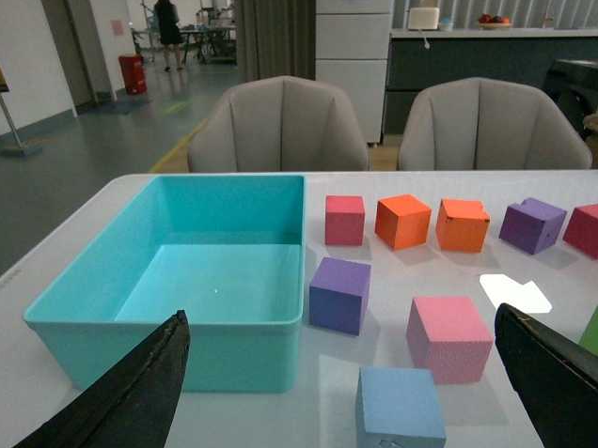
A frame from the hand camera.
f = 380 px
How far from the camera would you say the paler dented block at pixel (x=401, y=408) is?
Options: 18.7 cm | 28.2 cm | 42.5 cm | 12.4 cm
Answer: 28.2 cm
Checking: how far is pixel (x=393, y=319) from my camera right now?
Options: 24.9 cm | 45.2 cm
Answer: 45.2 cm
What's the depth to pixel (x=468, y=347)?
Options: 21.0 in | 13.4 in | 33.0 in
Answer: 13.4 in
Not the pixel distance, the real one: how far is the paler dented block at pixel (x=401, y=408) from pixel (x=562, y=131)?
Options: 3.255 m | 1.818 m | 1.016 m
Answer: 1.016 m
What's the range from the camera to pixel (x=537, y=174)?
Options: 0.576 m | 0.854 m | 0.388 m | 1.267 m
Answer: 0.854 m
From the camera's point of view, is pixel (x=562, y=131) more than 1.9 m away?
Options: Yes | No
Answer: No
